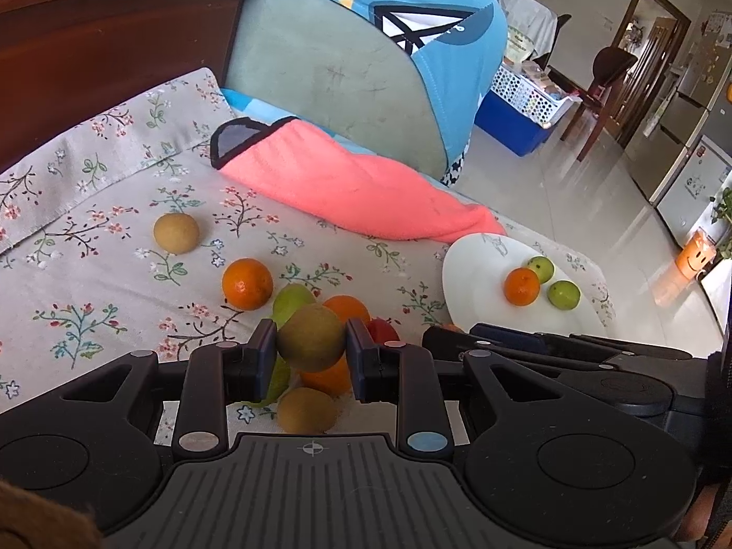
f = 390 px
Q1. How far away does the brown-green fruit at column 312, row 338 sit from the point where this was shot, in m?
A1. about 0.137 meters

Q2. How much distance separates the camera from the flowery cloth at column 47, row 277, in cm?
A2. about 20.4 centimeters

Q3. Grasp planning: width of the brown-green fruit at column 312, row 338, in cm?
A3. about 2.5 centimeters

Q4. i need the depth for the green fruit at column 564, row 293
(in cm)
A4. about 31.4 centimeters

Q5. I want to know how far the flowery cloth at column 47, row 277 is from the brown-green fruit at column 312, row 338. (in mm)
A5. about 181 millimeters

